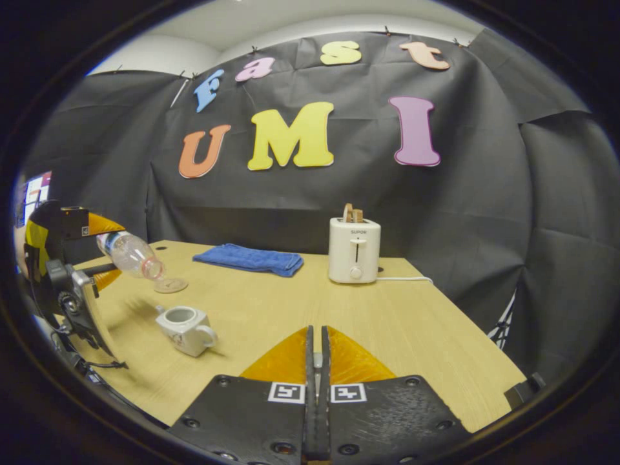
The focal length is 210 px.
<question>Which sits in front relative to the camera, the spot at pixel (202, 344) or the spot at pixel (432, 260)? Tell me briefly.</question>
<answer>Should be the spot at pixel (202, 344).</answer>
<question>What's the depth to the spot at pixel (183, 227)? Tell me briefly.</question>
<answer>Estimated at 36.0 inches.</answer>
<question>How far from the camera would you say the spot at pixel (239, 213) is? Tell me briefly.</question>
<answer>32.1 inches or so.</answer>
